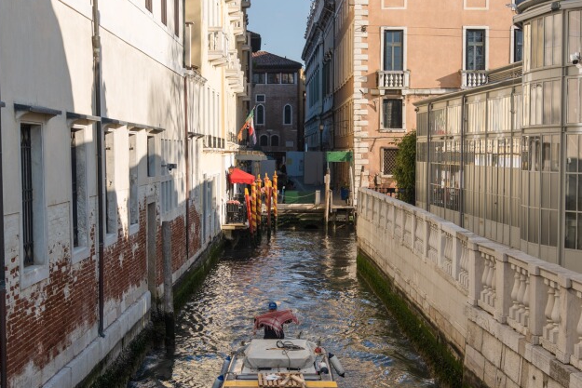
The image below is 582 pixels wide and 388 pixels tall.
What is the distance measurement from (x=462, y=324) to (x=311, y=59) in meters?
65.1

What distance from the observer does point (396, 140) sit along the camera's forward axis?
4141 centimetres

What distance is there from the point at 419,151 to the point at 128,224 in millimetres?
14590

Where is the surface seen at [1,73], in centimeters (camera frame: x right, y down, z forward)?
(-274, -114, 901)

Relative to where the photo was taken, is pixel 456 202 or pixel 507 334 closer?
pixel 507 334

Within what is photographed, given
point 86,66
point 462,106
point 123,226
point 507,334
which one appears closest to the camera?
point 507,334

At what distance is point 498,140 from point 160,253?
7469 mm

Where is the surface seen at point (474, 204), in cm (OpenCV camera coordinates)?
(419, 24, 2171)

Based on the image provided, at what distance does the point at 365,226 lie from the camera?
30.0 meters

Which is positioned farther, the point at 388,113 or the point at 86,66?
the point at 388,113

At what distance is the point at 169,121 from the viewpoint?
2154 cm

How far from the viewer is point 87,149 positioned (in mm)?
13160

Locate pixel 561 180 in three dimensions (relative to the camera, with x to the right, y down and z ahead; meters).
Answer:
(4.49, -0.23, 15.79)

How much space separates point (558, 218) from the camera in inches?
620

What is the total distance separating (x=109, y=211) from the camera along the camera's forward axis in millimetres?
14833

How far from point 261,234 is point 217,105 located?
18.4ft

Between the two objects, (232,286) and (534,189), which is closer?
(534,189)

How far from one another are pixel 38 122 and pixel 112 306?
4.78 m

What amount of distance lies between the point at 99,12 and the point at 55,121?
9.30 ft

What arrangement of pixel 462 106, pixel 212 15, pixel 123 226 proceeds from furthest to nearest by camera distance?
pixel 212 15 → pixel 462 106 → pixel 123 226

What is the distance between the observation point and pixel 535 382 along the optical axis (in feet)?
31.4

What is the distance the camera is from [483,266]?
12.2 metres

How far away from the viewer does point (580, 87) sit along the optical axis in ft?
51.3
